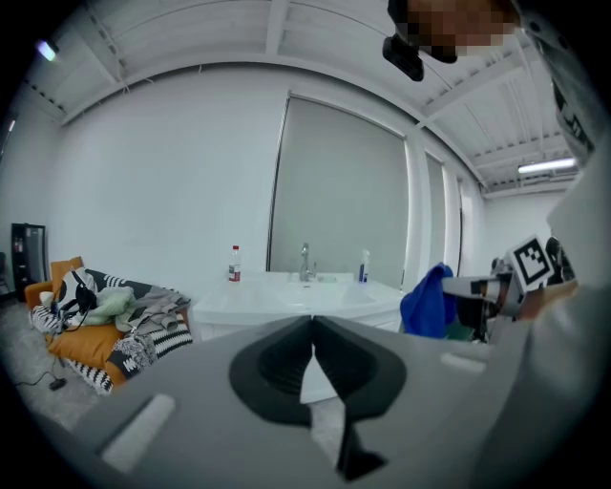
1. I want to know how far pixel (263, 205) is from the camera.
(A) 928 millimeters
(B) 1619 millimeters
A
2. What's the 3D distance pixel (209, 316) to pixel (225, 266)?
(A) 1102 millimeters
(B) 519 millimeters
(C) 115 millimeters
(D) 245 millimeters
B
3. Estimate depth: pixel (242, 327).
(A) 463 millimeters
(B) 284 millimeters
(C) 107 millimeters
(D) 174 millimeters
A
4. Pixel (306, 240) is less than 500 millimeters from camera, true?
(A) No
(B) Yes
A
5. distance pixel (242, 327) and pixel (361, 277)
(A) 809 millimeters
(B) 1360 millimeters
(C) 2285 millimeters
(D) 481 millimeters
A
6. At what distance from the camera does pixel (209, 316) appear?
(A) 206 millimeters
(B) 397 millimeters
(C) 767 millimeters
B
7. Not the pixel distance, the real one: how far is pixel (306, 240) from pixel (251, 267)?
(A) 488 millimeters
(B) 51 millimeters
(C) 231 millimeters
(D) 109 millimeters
A
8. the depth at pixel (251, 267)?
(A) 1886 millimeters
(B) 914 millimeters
B
